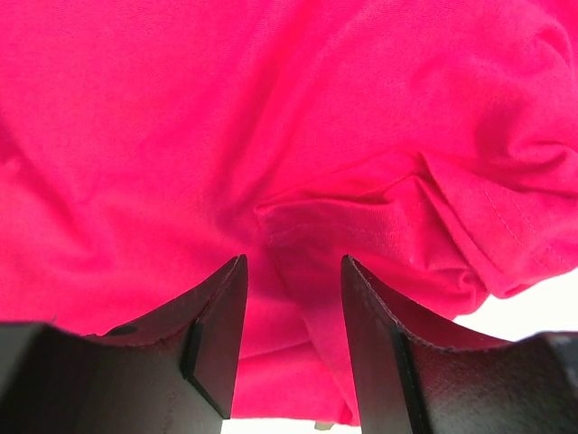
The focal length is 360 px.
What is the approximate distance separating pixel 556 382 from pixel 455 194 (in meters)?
0.122

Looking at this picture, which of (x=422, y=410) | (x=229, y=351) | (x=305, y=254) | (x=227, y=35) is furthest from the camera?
(x=305, y=254)

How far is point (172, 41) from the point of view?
13.4 centimetres

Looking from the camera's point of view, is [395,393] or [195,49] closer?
[395,393]

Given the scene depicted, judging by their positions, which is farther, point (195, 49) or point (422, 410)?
point (195, 49)

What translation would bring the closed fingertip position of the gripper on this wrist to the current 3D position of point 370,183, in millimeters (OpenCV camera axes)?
(33, -35, 1)

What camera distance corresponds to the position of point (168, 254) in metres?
0.157

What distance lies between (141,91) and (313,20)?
7.3 cm

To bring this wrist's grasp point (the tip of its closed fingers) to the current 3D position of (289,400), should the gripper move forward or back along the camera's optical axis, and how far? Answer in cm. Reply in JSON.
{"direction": "forward", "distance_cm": 4.3}

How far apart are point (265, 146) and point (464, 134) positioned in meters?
0.081

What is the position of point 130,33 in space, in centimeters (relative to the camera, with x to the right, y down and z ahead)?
(-6.3, -7.2, 13.4)

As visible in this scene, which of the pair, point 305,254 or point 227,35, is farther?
point 305,254

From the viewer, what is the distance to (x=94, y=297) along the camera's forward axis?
0.536ft

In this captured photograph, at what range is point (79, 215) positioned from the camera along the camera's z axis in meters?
0.152

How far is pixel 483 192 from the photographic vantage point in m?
0.143

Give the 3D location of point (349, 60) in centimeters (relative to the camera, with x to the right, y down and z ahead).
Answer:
(2.0, -6.3, 13.7)

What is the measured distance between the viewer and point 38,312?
0.538 feet

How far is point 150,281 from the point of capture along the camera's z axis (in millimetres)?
161

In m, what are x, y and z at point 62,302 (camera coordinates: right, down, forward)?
(-0.109, 0.037, 0.163)

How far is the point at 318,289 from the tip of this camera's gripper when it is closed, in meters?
0.021

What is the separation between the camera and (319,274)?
0.160m

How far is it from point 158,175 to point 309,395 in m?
0.137

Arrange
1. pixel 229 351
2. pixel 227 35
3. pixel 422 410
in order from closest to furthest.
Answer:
1. pixel 422 410
2. pixel 229 351
3. pixel 227 35

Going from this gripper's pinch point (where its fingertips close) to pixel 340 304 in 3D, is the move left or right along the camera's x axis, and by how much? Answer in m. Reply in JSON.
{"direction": "right", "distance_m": 0.022}

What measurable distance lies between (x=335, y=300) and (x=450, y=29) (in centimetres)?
11.9

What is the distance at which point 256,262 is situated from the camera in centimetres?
16.1
